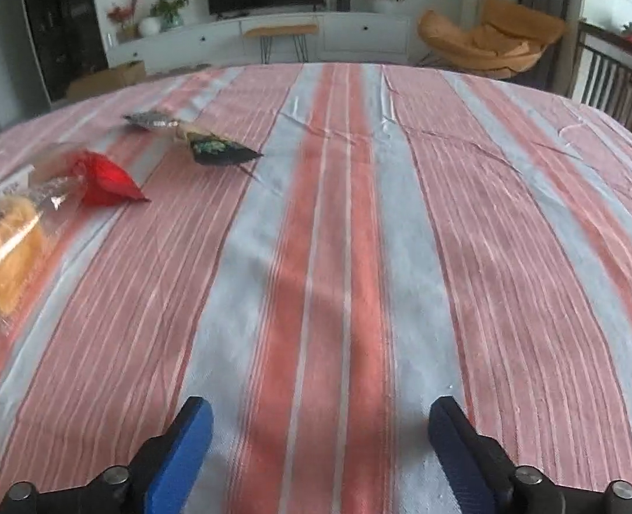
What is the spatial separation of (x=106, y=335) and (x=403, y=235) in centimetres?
16.2

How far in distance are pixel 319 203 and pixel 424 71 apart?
0.38m

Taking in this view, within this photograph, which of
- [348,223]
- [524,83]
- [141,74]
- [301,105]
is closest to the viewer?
[348,223]

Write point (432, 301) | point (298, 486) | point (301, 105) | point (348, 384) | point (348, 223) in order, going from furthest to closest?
point (301, 105), point (348, 223), point (432, 301), point (348, 384), point (298, 486)

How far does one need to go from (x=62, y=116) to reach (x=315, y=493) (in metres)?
0.65

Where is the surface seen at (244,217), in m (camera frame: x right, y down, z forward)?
(-0.042, -0.024, 0.209)

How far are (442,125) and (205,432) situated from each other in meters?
0.31

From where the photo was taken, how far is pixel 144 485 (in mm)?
63

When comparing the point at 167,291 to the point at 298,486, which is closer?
the point at 298,486

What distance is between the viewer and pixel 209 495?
10.0cm

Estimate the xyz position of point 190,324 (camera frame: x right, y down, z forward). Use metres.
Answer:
(-0.057, 0.029, 0.154)

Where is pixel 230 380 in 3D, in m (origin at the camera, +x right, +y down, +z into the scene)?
(-0.034, 0.048, 0.134)

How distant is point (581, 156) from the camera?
0.962 ft

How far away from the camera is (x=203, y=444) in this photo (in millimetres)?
101

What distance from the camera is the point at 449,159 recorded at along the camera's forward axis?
10.26 inches

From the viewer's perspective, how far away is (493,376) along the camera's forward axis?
13.1 centimetres

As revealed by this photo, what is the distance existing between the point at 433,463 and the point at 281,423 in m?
0.06

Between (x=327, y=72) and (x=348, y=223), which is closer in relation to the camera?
(x=348, y=223)

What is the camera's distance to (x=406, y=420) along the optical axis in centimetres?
12.0

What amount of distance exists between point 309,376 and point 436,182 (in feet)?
0.54

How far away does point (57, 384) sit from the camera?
130 mm

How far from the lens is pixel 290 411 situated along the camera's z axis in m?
0.12
